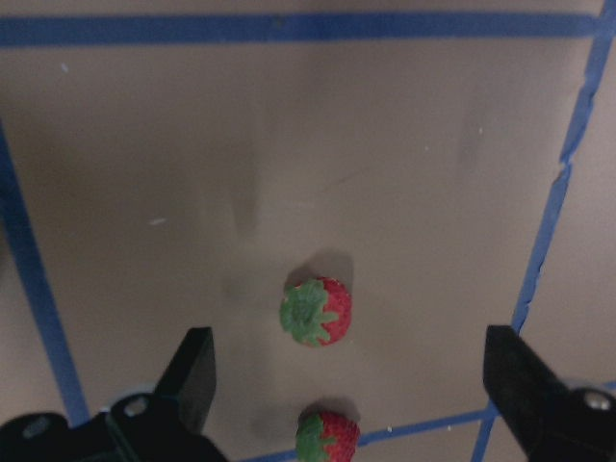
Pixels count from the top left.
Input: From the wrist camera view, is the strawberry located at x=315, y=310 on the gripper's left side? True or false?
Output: true
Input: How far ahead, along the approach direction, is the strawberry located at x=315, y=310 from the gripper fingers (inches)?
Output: 1.0 inches
